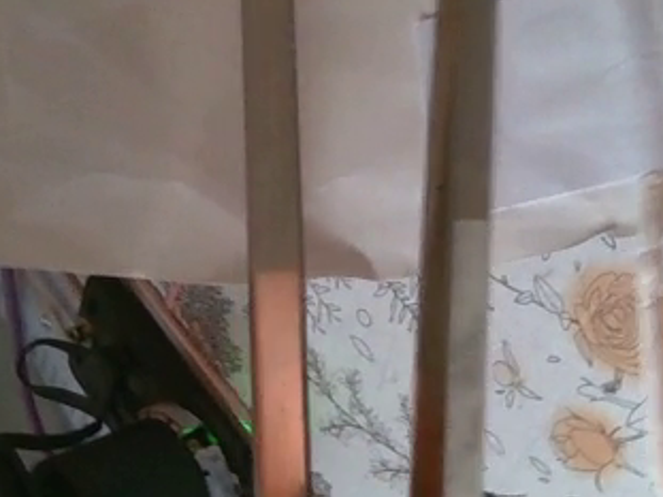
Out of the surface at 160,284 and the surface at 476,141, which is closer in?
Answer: The surface at 476,141.
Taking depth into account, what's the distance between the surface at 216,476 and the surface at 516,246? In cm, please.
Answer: 17.1 centimeters.
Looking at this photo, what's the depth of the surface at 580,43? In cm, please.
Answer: 19.6 centimeters.
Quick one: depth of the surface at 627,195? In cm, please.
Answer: 19.9 centimeters.
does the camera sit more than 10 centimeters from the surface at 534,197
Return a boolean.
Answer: True
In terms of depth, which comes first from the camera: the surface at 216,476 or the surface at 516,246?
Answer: The surface at 516,246.
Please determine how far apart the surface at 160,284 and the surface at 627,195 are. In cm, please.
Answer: 22.5 centimeters.
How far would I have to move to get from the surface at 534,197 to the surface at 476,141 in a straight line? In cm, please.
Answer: 13.9 centimeters.
